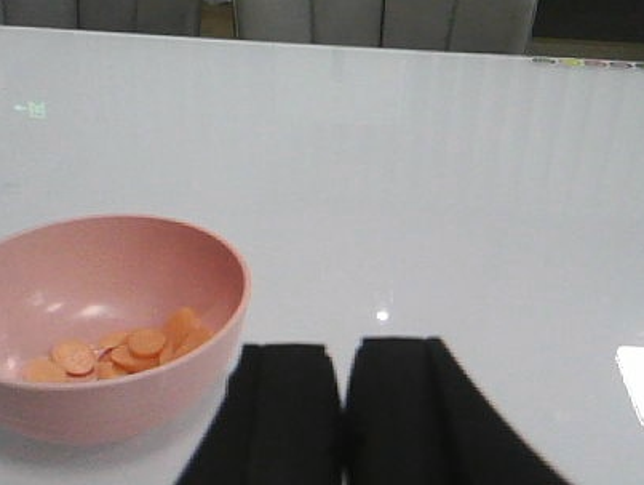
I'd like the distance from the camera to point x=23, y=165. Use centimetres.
Around 59.1 cm
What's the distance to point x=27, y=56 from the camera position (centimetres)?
Around 81.3 cm
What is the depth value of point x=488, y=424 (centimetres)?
Around 9.3 cm
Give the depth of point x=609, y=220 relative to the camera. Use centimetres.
Around 55.4 cm
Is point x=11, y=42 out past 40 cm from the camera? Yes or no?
Yes
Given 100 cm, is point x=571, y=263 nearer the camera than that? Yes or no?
Yes
